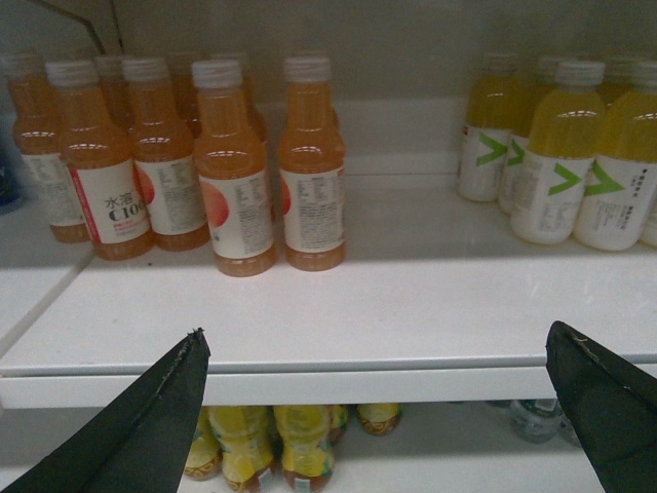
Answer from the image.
Checking: how far is the spot at pixel (487,145) from my camera right now? Answer: 510 mm
Guess how far the spot at pixel (197,341) is from the lens. Answer: 94 mm
Depth estimate for the spot at pixel (414,350), please. Answer: 324 mm
Find the distance between the spot at pixel (105,187) and the camera. Answer: 403 mm
Estimate how far from the lens the spot at pixel (14,86) is. Answer: 402 mm
closest to cam between the spot at pixel (95,48) and the spot at pixel (573,406)? Answer: the spot at pixel (573,406)
